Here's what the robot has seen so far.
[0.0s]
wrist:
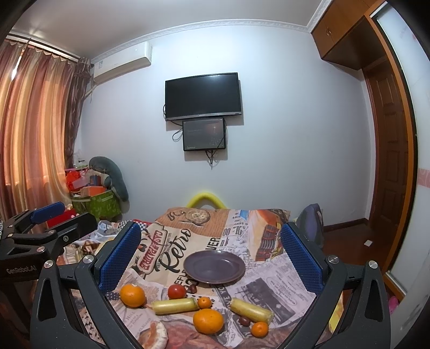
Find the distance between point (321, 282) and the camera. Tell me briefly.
About 0.2 feet.
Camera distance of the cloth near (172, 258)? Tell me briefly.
Roughly 1.8 feet from the viewpoint.
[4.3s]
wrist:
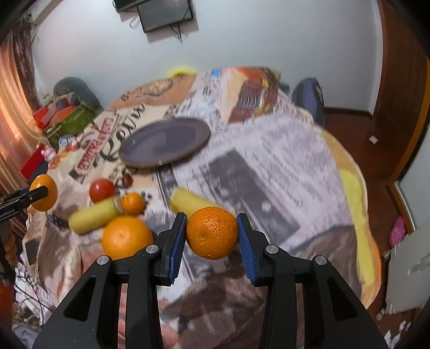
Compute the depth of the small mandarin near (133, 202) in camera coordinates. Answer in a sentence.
I'd estimate 0.7 feet.
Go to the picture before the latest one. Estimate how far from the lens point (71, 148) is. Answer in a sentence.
I'd estimate 5.1 feet.
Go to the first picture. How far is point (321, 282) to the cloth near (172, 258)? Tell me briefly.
About 1.9 feet apart.
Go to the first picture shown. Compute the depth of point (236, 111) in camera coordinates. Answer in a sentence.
The camera is 4.6 feet from point (236, 111).
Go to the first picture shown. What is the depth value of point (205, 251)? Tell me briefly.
Around 1.9 feet.
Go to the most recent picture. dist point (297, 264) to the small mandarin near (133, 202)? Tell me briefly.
About 0.7 feet apart.
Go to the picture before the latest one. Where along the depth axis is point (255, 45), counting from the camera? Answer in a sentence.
It's about 4.3 feet away.
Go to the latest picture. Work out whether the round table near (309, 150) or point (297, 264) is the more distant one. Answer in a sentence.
I'd go with the round table near (309, 150).
